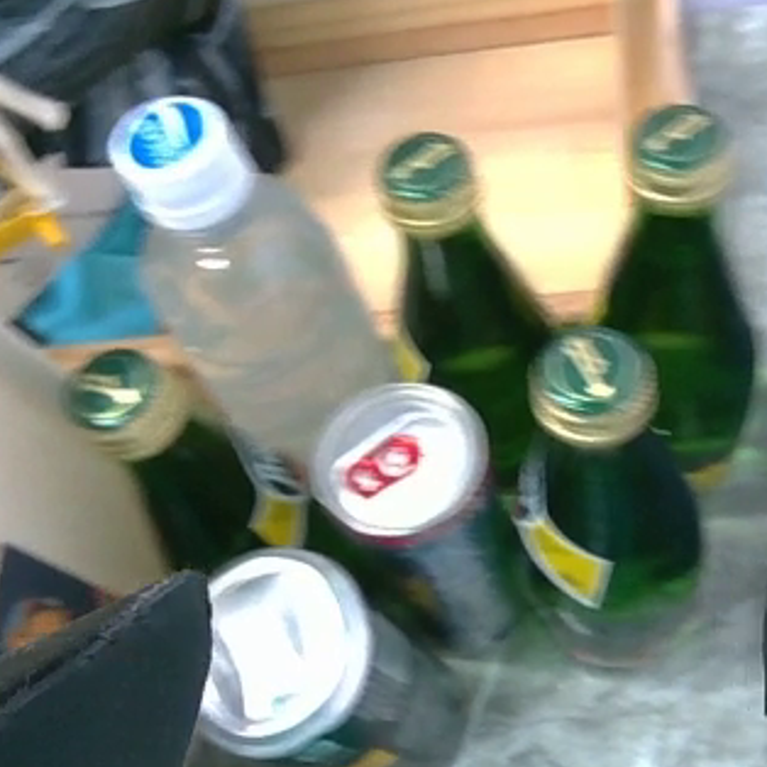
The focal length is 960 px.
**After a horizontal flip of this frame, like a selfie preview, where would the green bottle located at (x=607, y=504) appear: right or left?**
Left.

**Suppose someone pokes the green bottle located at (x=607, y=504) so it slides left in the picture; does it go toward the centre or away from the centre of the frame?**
Toward the centre.

